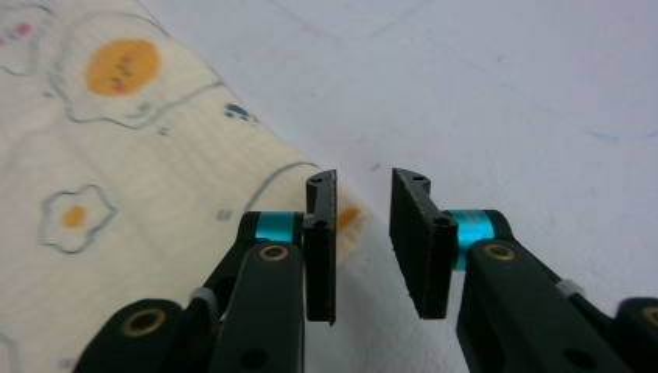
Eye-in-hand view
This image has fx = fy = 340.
**Question:** Measure how much further back the point at (19,86) is relative to the point at (618,156). [millimetres] No need to be exact.
**Answer:** 41 millimetres

**Question:** What is the distance between the camera and the point at (154,218)? [millimetres] No need to be exact.
**Answer:** 138 millimetres

**Question:** Report the point-to-point distance between the point at (25,325) and the point at (557,122). [millimetres] No need to be exact.
**Answer:** 225 millimetres

